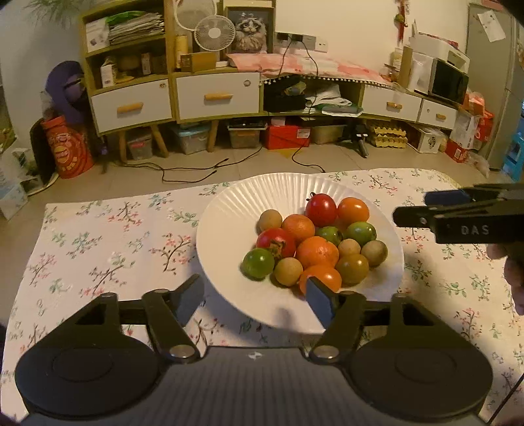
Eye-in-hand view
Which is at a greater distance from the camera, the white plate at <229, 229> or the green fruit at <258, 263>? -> the white plate
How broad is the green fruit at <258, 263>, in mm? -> 28 millimetres
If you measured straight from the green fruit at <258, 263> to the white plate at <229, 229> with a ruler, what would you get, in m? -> 0.061 metres
